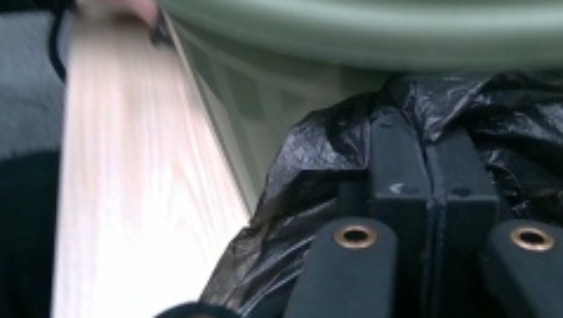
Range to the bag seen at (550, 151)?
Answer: 86 mm
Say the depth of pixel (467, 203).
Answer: 71 mm
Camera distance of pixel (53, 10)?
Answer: 443 mm
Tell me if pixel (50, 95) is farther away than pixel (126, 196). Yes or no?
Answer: Yes
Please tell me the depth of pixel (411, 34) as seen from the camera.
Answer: 91 mm
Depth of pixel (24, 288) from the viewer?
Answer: 392 mm
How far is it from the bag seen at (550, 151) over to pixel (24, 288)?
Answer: 388 mm
